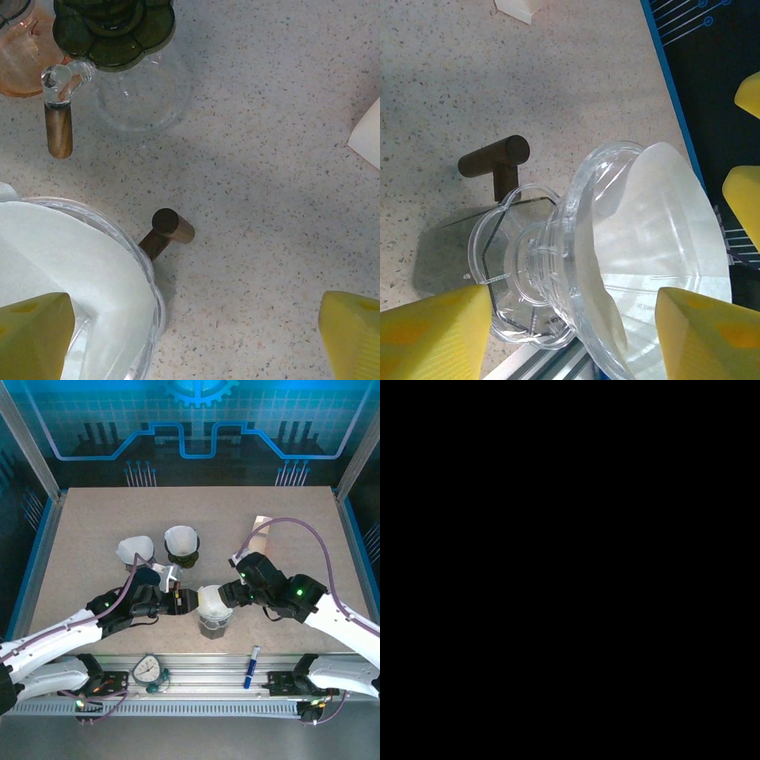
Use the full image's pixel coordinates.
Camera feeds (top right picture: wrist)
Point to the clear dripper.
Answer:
(580, 237)

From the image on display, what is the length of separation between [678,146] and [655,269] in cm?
48.6

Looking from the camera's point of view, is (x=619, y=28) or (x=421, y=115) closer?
(x=421, y=115)

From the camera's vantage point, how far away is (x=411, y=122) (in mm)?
244

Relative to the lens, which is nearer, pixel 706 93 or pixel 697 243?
pixel 697 243

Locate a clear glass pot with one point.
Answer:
[500, 269]

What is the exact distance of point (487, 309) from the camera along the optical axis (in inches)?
3.60

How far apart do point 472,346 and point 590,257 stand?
4.6cm

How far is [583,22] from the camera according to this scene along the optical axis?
446 millimetres

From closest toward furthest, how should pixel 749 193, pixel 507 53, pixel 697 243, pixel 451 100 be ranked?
pixel 749 193 < pixel 697 243 < pixel 451 100 < pixel 507 53

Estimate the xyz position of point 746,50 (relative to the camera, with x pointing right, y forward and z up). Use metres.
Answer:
(0.331, 0.574, 0.263)

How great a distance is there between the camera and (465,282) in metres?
0.25

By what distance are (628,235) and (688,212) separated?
3.5cm

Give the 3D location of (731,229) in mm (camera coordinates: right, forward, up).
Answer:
(354, 672, -86)

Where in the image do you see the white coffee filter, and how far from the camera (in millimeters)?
(668, 230), 169 millimeters

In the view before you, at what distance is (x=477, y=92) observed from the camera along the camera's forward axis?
29.3 centimetres

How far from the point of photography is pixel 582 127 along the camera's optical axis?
399 millimetres

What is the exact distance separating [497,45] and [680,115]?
449mm

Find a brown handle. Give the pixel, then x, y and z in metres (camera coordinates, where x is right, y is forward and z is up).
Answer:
[493, 159], at (-0.051, 0.207, 0.020)

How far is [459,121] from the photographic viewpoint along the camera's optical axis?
27.5 cm

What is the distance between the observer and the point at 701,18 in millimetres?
606
